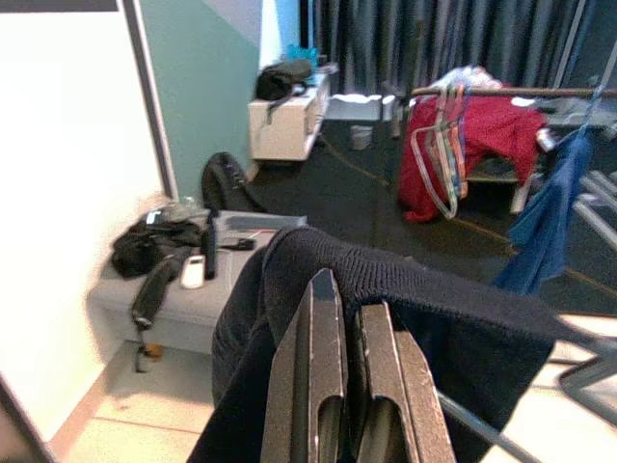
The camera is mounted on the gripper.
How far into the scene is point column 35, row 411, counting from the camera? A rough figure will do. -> approximately 34 in
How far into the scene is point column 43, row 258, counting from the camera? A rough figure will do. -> approximately 34 in
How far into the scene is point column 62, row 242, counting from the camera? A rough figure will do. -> approximately 36 in
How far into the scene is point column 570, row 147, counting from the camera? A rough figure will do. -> approximately 33 in
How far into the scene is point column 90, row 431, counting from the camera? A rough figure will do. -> approximately 39 in
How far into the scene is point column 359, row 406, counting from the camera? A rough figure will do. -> approximately 3 in
